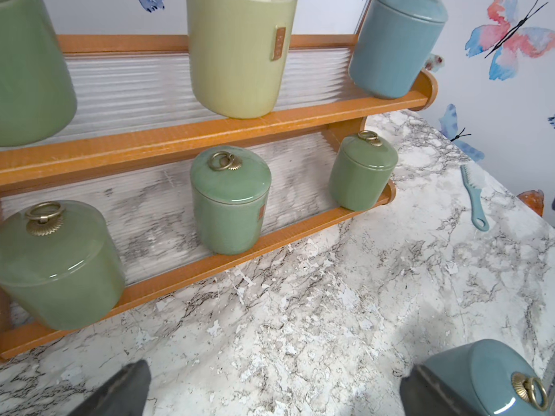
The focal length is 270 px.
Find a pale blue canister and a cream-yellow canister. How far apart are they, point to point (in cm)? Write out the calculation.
Pale blue canister: pixel (407, 15), depth ≈ 24.7 cm
Cream-yellow canister: pixel (241, 11), depth ≈ 16.9 cm
Offset in the image plane ≈ 15.2 cm
Depth offset = 24.7 − 16.9 = 7.8 cm
Distance = √(offset in the image plane² + depth offset²) = √(15.2² + 7.8²) = 17.1 cm
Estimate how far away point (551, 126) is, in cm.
52.2
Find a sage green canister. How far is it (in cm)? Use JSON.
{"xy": [49, 254], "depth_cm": 18.6}
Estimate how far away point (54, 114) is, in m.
0.167
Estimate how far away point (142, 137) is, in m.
0.192
